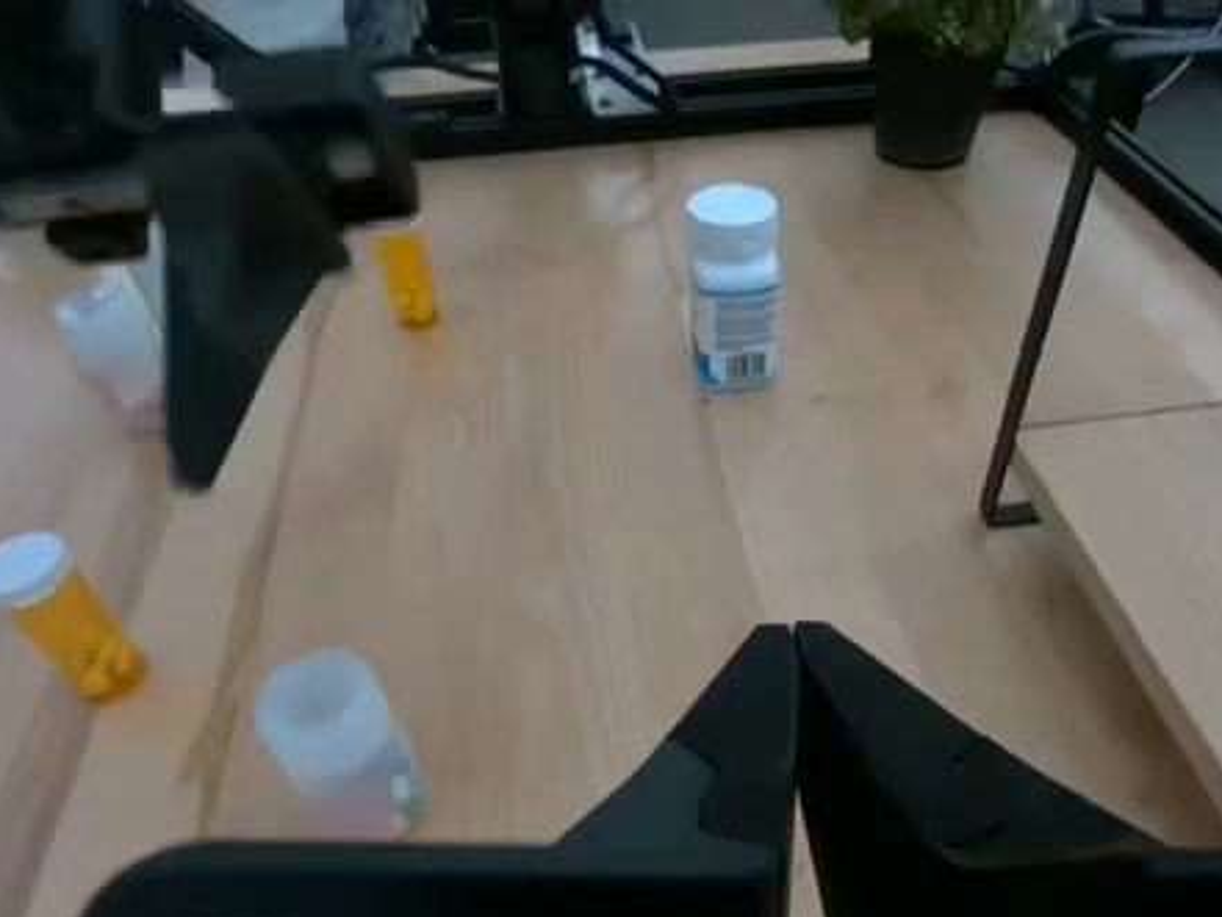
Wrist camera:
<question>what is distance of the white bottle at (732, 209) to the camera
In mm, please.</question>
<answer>I'd estimate 384 mm.</answer>
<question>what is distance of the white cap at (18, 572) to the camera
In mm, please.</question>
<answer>I'd estimate 270 mm.</answer>
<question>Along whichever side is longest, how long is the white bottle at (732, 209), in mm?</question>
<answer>Looks like 91 mm.</answer>
